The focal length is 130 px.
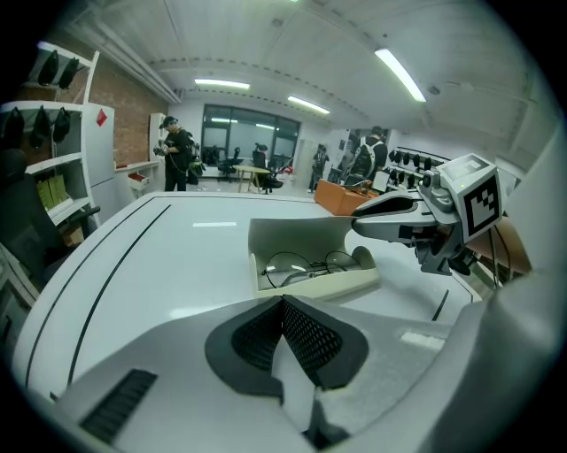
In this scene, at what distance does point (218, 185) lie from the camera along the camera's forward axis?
3746mm

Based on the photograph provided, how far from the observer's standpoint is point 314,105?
9.177ft

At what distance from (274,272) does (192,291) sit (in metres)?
0.091

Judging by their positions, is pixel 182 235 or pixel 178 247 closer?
pixel 178 247

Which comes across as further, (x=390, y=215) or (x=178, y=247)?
(x=178, y=247)

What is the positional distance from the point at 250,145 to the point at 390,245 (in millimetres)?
5394

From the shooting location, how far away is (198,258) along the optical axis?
15.1 centimetres

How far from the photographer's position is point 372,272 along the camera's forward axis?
146 mm

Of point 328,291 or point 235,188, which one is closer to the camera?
point 328,291

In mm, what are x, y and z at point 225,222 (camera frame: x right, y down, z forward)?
(-109, -10, 242)

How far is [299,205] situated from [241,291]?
32.8 centimetres

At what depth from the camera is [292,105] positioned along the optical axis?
371.9cm

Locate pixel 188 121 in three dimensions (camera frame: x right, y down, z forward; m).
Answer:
(-3.145, -3.529, 3.182)

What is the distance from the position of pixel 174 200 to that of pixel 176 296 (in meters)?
0.294

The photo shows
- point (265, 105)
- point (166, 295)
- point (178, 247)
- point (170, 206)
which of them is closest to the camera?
point (166, 295)

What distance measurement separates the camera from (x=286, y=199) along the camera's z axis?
0.441 meters

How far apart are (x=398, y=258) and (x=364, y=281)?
0.178 metres

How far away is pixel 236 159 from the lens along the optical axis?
161.20 inches

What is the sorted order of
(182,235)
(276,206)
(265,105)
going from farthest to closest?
(265,105) > (276,206) > (182,235)

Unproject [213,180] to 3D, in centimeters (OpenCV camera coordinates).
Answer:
(-238.3, -159.3, 412.3)

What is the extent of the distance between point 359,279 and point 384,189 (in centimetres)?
317.1

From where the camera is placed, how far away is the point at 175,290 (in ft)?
0.347

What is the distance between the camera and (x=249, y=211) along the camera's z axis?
30.4 cm
